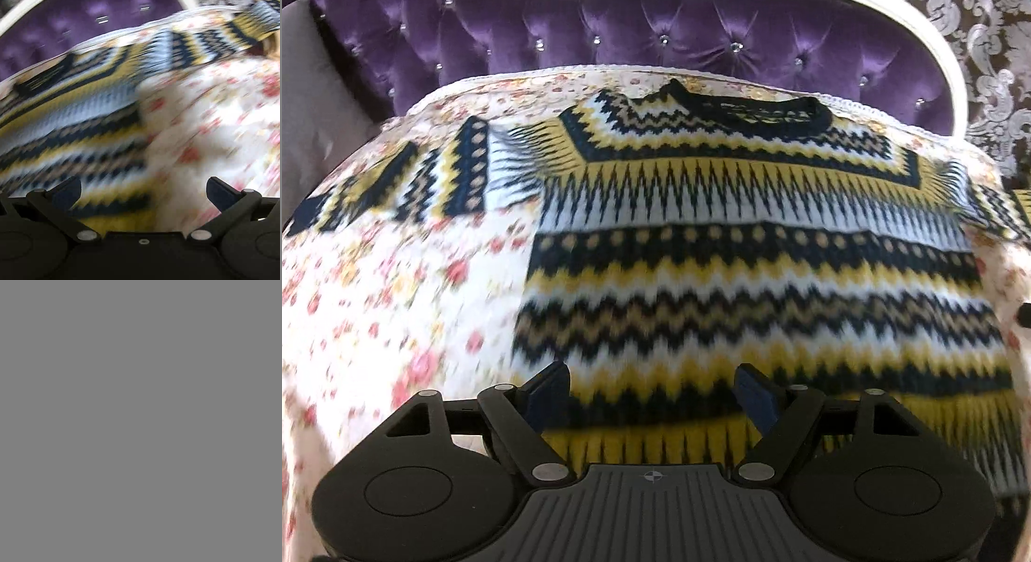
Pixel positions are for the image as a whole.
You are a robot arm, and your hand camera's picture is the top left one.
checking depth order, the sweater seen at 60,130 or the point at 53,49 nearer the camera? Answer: I'd say the sweater seen at 60,130.
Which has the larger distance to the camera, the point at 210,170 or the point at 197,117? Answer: My answer is the point at 197,117.
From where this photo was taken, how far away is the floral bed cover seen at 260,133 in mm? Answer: I'd say 190 millimeters.
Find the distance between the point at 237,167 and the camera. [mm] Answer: The depth is 179 millimeters.
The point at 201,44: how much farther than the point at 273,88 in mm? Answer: 89 millimeters.
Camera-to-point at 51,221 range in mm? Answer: About 63 millimeters from the camera.
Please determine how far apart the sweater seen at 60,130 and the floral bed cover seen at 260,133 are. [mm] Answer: Straight line: 263 millimeters.
